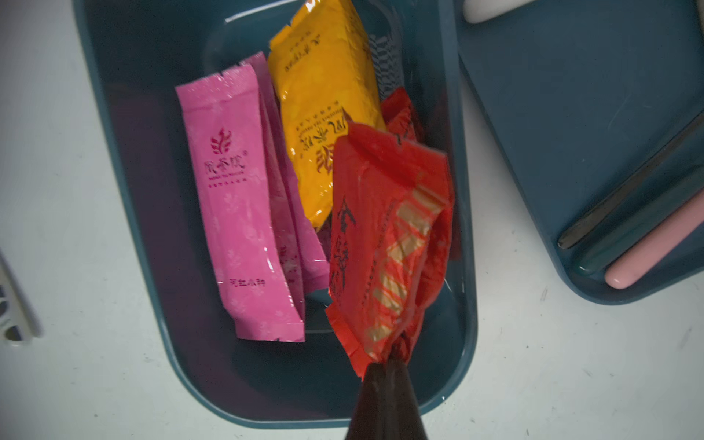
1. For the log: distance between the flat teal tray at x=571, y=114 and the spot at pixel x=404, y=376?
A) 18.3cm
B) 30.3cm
A) 18.3cm
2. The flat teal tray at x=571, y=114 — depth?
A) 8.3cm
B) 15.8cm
B) 15.8cm
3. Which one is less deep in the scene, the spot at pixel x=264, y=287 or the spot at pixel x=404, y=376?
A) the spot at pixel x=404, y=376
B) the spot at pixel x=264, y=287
A) the spot at pixel x=404, y=376
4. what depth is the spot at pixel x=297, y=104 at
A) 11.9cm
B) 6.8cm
A) 11.9cm
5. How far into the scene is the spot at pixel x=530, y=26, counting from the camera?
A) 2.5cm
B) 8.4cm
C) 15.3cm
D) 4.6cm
C) 15.3cm
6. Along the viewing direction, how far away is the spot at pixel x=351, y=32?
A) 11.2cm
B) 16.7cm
A) 11.2cm
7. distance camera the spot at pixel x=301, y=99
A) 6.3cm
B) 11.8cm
B) 11.8cm
